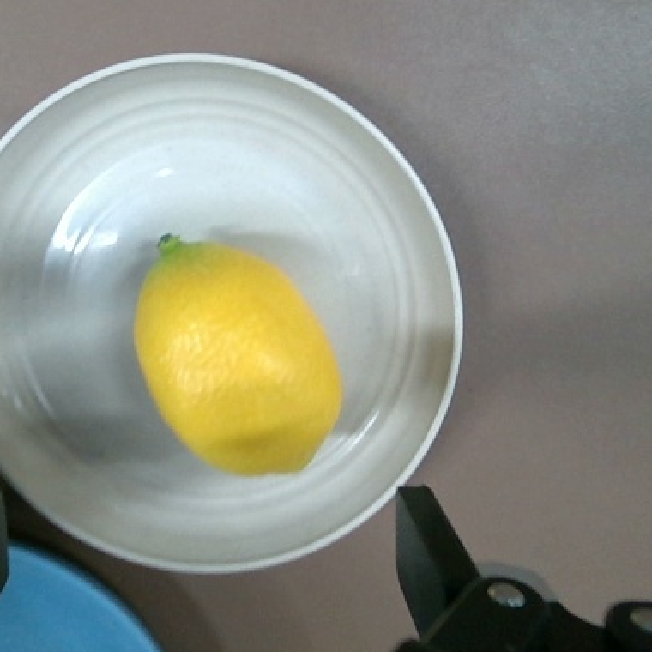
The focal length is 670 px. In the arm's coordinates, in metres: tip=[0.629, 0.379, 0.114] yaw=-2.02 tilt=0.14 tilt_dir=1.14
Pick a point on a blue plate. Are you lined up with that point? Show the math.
Blue plate: at (45, 621)
Spot straight below the gripper: (231, 425)
Offset right in the picture ~ -0.093 m
Offset up in the picture ~ -0.114 m
Picture right, in the arm's axes = (cos(yaw), sin(yaw)) = (cos(-2.02), sin(-2.02)) = (-0.434, -0.901)
Picture up, in the arm's axes = (-sin(yaw), cos(yaw)) = (0.901, -0.434)
Move = offset right * picture right + offset up * picture up = -0.093 * (-0.434, -0.901) + (-0.114) * (0.901, -0.434) = (-0.062, 0.133) m
Target = tip + move = (0.629, 0.379) + (-0.062, 0.133) = (0.567, 0.512) m
Length of the move = sqrt((-0.062)**2 + 0.133**2) = 0.147 m
Lined up (within 0.02 m)? 0.147 >= 0.02, so no
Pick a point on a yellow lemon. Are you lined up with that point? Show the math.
Yellow lemon: at (239, 356)
Spot straight below the gripper: (231, 425)
Offset right in the picture ~ 0.003 m
Offset up in the picture ~ 0.022 m
Picture right, in the arm's axes = (cos(yaw), sin(yaw)) = (cos(-2.02), sin(-2.02)) = (-0.434, -0.901)
Picture up, in the arm's axes = (-sin(yaw), cos(yaw)) = (0.901, -0.434)
Move = offset right * picture right + offset up * picture up = 0.003 * (-0.434, -0.901) + 0.022 * (0.901, -0.434) = (0.019, -0.012) m
Target = tip + move = (0.629, 0.379) + (0.019, -0.012) = (0.648, 0.367) m
Length of the move = sqrt(0.019**2 + (-0.012)**2) = 0.022 m
Lined up (within 0.02 m)? 0.022 >= 0.02, so no
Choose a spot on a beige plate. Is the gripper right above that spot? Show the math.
Beige plate: at (35, 356)
Spot straight below the gripper: (231, 425)
Offset right in the picture ~ -0.091 m
Offset up in the picture ~ 0.005 m
Picture right, in the arm's axes = (cos(yaw), sin(yaw)) = (cos(-2.02), sin(-2.02)) = (-0.434, -0.901)
Picture up, in the arm's axes = (-sin(yaw), cos(yaw)) = (0.901, -0.434)
Move = offset right * picture right + offset up * picture up = -0.091 * (-0.434, -0.901) + 0.005 * (0.901, -0.434) = (0.044, 0.080) m
Target = tip + move = (0.629, 0.379) + (0.044, 0.080) = (0.673, 0.459) m
Length of the move = sqrt(0.044**2 + 0.080**2) = 0.091 m
Lined up (within 0.02 m)? 0.091 >= 0.02, so no
